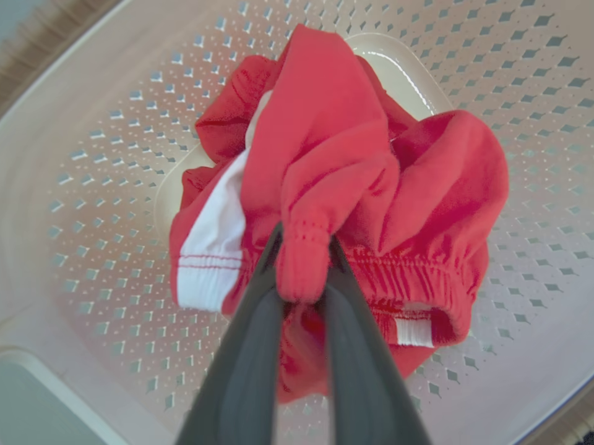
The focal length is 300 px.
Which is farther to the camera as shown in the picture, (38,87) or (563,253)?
(563,253)

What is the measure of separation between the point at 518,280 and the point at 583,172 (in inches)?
2.65

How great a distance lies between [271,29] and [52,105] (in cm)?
11.1

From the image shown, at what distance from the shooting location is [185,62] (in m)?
0.135

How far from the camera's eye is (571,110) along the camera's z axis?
0.489 feet

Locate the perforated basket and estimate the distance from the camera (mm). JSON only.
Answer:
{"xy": [51, 203], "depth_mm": 126}

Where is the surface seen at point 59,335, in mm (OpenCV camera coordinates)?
(-103, 49, 126)

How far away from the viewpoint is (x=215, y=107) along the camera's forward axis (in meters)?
0.173

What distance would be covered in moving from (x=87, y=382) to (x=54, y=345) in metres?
0.021

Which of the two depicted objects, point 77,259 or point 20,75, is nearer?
point 20,75

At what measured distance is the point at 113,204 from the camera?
16.9cm

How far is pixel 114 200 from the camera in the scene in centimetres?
16.7

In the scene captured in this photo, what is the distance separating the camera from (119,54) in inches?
4.12

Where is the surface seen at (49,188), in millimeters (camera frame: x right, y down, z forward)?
(-104, -14, 122)

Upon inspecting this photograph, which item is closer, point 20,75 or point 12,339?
point 20,75

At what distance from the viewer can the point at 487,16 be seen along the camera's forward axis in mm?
148

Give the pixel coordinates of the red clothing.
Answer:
(330,161)

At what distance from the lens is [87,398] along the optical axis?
0.122 meters

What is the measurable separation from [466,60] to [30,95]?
0.698ft
